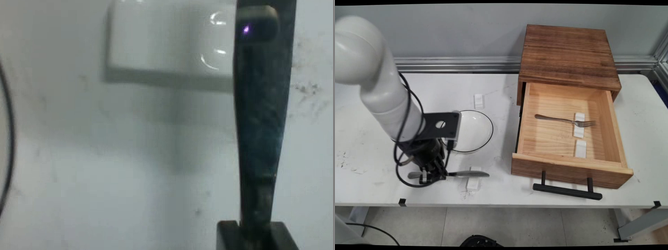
Q: whats closer to the camera the knife at (261, 100) or the surface at (209, 182)
[a] the knife at (261, 100)
[b] the surface at (209, 182)
A: [a]
Q: Compute the norm of the vector from the surface at (48, 130) to the knife at (261, 100).
[a] 32 cm
[b] 12 cm
[c] 20 cm
[d] 8 cm
A: [b]
Q: Let me know the depth of the surface at (185, 6).
[a] 53 cm
[b] 24 cm
A: [b]
Q: Using depth, how far is the surface at (89, 57) from the surface at (195, 80)?
[a] 1 cm
[b] 5 cm
[c] 2 cm
[d] 3 cm
A: [b]
Q: The surface at (48, 130): more than 14 cm from the lens or not?
[a] No
[b] Yes
A: [b]
Q: What is the distance between the camera and the surface at (278, 45)?
[a] 9 cm
[b] 16 cm
A: [b]
Q: i need the depth for the surface at (195, 80)
[a] 15 cm
[b] 26 cm
A: [b]
Q: What's the spatial distance between the surface at (12, 185) and the surface at (185, 6)?
[a] 40 cm
[b] 12 cm
[c] 26 cm
[d] 17 cm
A: [b]
